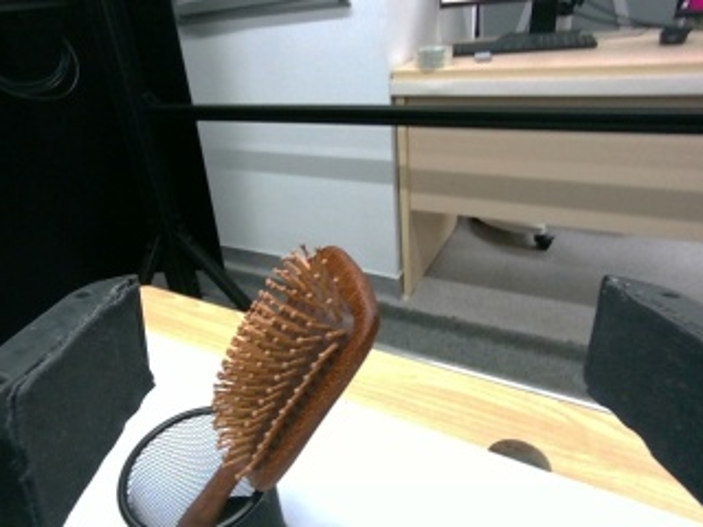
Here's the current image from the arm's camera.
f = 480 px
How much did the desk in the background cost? I can't tell the desk's price from this photo.
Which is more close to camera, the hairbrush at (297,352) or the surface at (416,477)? The hairbrush at (297,352).
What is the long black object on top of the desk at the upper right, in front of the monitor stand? It is a computer keyboard.
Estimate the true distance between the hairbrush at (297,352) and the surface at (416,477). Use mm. Around 203 mm.
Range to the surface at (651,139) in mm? Around 1119 mm.
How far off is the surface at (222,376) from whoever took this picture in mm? Around 255 mm.
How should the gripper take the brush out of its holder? Grip the wooden body and lift gently upward.
